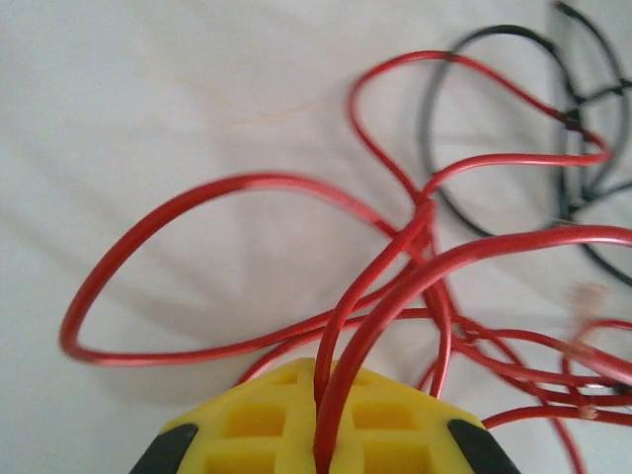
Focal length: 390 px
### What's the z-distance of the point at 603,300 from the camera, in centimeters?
15.7 centimeters

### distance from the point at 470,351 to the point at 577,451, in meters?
0.061 meters

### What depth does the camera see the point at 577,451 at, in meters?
0.138 meters

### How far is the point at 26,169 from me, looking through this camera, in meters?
0.108 meters

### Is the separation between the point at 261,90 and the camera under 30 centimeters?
Yes

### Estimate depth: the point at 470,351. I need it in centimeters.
12.5 centimeters

